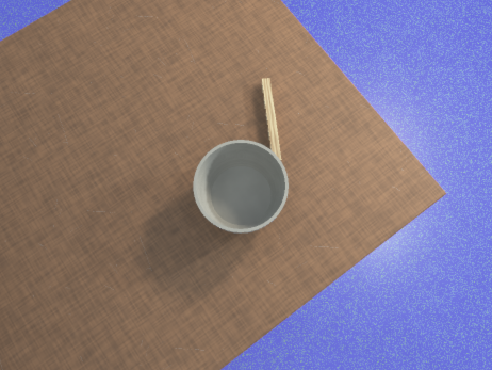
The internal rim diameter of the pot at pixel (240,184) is 0.118 m.
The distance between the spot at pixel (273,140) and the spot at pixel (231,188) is 0.094 m.
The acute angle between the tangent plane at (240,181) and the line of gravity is 90°.
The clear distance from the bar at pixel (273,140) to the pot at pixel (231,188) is 0.014 m.
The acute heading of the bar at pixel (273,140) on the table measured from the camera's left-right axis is 83°.
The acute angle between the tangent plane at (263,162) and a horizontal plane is 74°.
